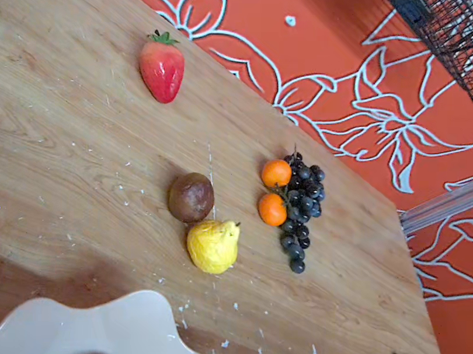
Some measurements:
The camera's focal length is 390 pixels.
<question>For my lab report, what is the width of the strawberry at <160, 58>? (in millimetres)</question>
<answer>around 58 mm</answer>
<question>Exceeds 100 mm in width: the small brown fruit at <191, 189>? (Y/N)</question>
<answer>N</answer>
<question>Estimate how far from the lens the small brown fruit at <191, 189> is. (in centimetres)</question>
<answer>around 42.2 cm</answer>
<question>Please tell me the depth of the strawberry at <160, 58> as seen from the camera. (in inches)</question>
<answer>around 19.7 in</answer>
